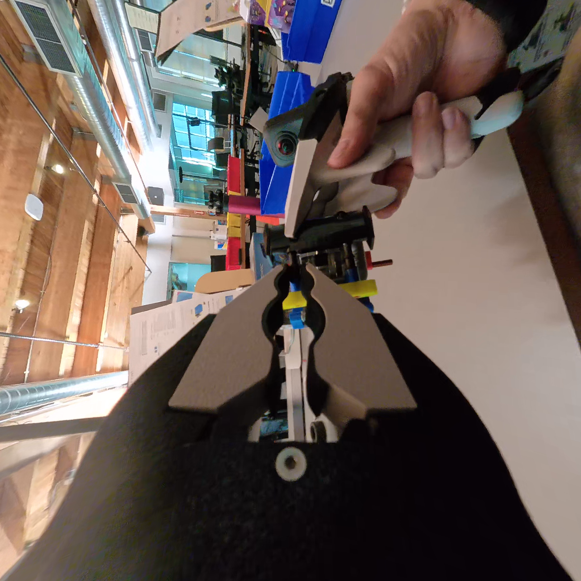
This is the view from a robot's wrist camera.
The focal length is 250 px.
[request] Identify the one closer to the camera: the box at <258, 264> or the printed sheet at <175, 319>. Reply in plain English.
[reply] Comparing how far the box at <258, 264> and the printed sheet at <175, 319> are from the camera, the nearer is the box.
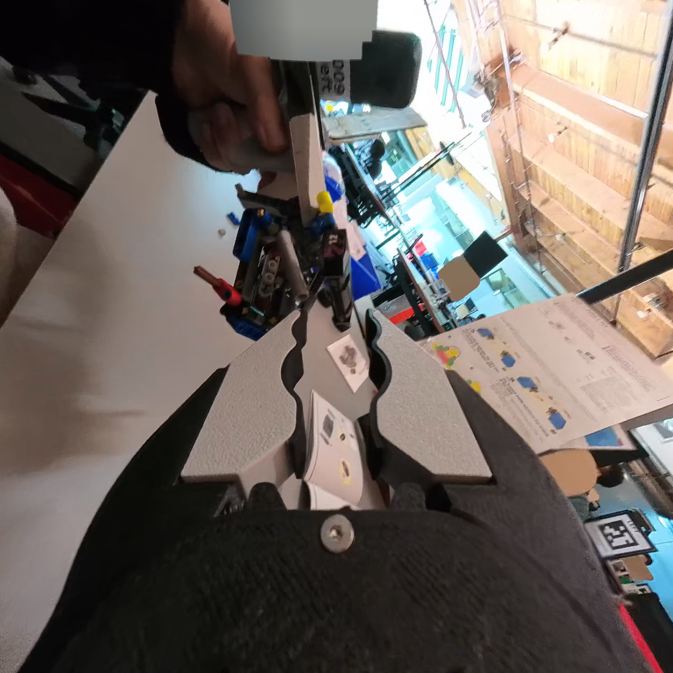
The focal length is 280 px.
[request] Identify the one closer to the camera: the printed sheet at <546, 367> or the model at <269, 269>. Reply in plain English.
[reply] Comparing how far the printed sheet at <546, 367> and the model at <269, 269> are from the camera, the nearer is the model.
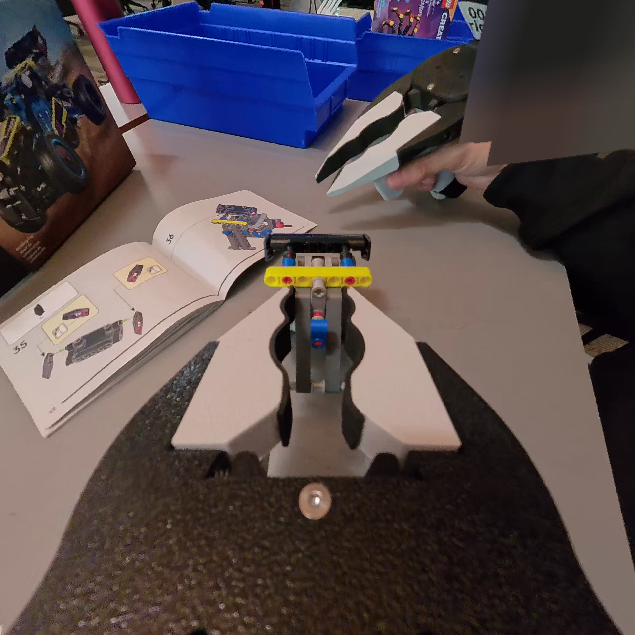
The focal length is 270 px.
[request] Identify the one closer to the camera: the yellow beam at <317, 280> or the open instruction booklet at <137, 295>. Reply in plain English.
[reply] Comparing how far the yellow beam at <317, 280> and the open instruction booklet at <137, 295> are from the camera, the nearer is the yellow beam.
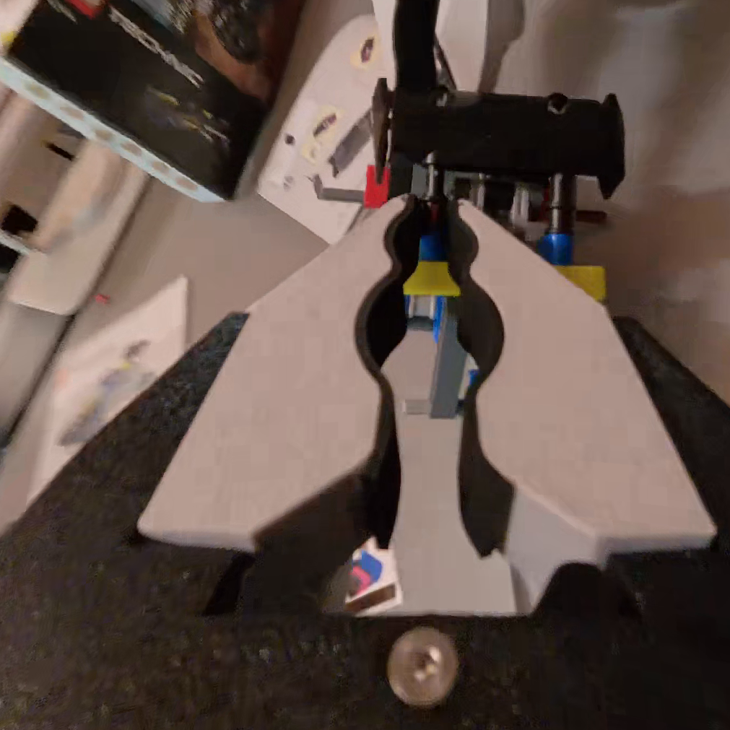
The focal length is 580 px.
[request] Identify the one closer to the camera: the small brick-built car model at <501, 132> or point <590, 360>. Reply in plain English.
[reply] Comparing how far the small brick-built car model at <501, 132> and point <590, 360> are from the camera, the nearer is point <590, 360>.
